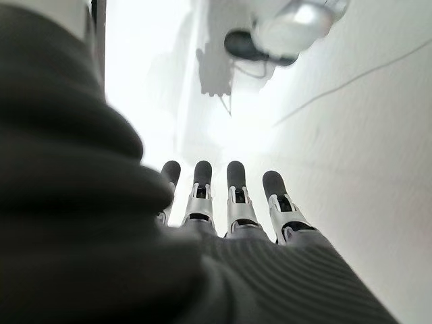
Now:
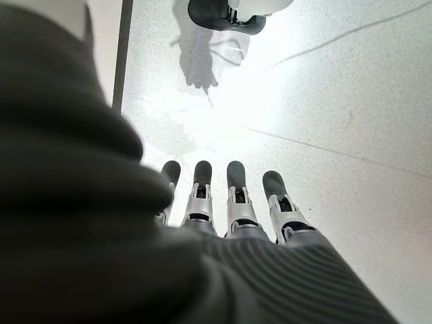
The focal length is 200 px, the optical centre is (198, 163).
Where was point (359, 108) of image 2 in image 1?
[332, 116]
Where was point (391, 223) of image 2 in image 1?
[392, 231]
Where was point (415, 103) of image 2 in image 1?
[392, 104]
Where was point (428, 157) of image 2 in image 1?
[419, 158]
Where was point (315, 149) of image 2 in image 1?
[294, 160]
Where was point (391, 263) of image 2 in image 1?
[401, 274]
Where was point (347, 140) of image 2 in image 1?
[326, 149]
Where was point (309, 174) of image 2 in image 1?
[293, 185]
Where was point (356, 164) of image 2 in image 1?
[339, 172]
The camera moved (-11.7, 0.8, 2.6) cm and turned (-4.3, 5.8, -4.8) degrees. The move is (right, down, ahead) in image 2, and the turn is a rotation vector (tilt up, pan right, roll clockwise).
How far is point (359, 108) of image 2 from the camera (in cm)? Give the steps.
Same point in image 1: (332, 116)
Lens distortion: small
Corrected for the turn = (332, 116) rotated by (4.3, -5.8, 4.8) degrees = (310, 113)
Parallax in x = 310 - 359 = -49 px
Pixels from centre = 310 - 198 = 112 px
Depth = (focal length * move right - pixels from centre * move ahead) / parallax = (200 * (-11.7) - 112 * 2.6) / (-49) = (-2340 - 291.2) / (-49) = -2631.2 / (-49) = 53.7 cm
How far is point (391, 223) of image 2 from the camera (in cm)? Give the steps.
Same point in image 1: (392, 231)
Lens distortion: small
Corrected for the turn = (392, 231) rotated by (4.3, -5.8, 4.8) degrees = (347, 223)
Parallax in x = 347 - 391 = -44 px
Pixels from centre = 347 - 198 = 149 px
Depth = (focal length * move right - pixels from centre * move ahead) / parallax = (200 * (-11.7) - 149 * 2.6) / (-44) = (-2340 - 387.4) / (-44) = -2727.4 / (-44) = 62.0 cm
